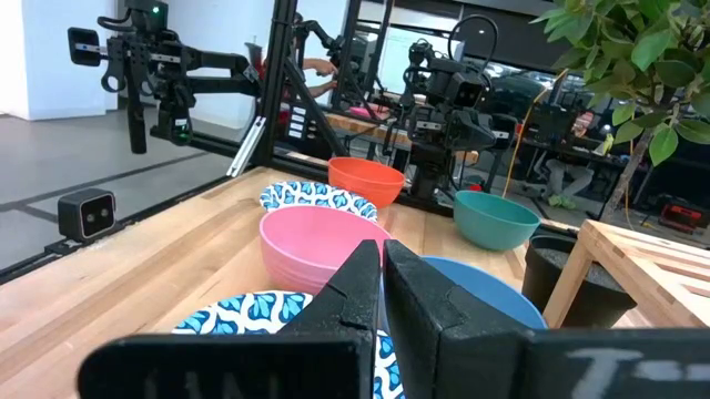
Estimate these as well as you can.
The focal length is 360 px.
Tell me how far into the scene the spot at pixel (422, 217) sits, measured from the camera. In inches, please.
27.5 in
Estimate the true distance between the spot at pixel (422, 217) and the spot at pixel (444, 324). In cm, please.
64.7 cm
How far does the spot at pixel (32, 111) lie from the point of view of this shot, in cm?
334.0 cm
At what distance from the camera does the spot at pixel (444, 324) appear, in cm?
6.2 cm
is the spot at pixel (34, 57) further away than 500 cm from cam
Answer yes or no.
no
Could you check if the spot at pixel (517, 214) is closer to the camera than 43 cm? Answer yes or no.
no
